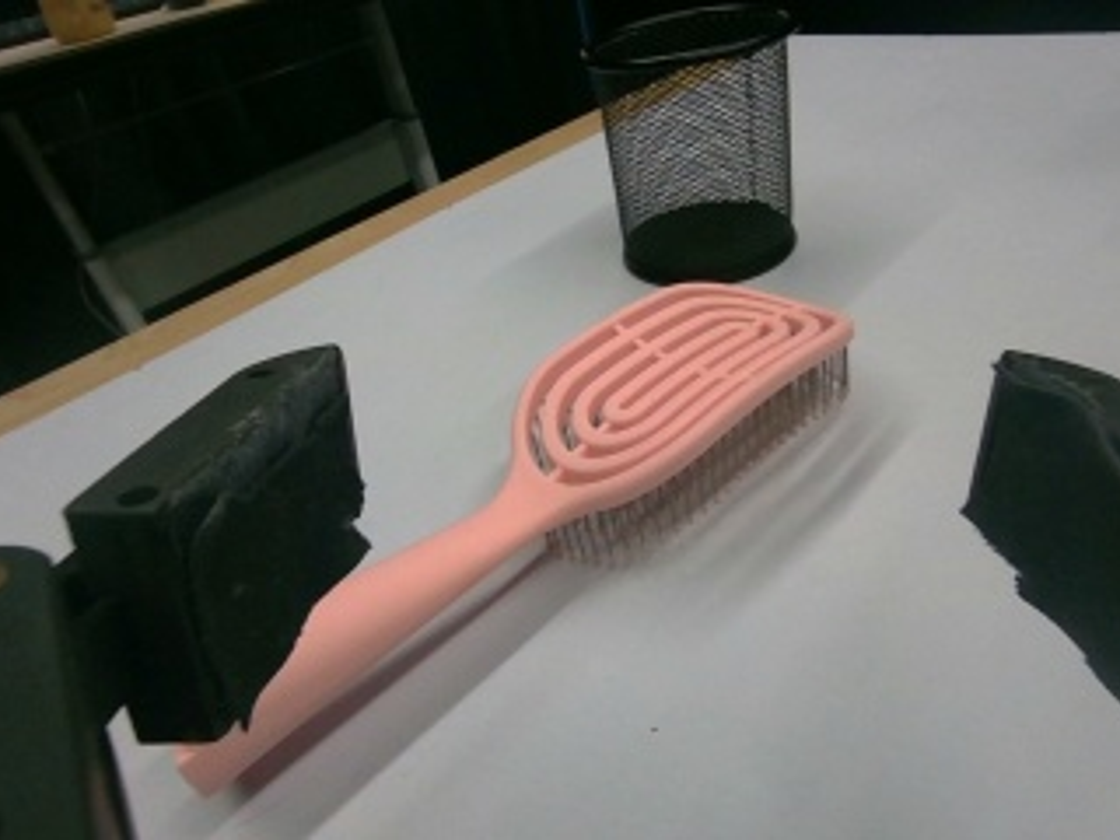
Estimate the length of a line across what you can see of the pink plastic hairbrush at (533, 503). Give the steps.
True size: about 22.2 cm
Edges: (183, 774), (795, 301)
Size in pixels = sqrt((795 - 183)^2 + (774 - 301)^2) = 773 px
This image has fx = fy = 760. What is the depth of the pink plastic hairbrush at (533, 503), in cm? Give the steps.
Distance from the camera = focal length * true size / size in pixels = 760 * 22.2 / 773 = 21.8 cm
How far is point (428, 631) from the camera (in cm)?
21.1
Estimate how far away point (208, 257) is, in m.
1.60
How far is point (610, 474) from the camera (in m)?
0.21
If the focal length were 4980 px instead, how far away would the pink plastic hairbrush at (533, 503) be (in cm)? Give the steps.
Distance from the camera = focal length * true size / size in pixels = 4980 * 22.2 / 773 = 143.0 cm
